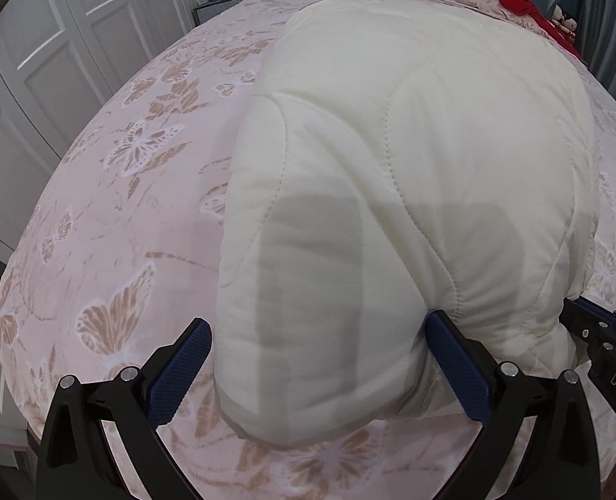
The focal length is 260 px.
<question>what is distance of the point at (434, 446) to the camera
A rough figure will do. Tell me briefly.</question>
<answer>Roughly 0.11 m from the viewpoint.</answer>
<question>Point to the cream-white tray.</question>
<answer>I can't see the cream-white tray here.</answer>
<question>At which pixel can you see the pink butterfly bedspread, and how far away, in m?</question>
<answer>(117, 219), 0.20 m</answer>
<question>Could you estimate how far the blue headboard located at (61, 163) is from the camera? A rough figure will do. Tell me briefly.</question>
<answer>I don't see any blue headboard in this image.</answer>
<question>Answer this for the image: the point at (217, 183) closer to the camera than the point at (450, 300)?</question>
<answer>No.</answer>
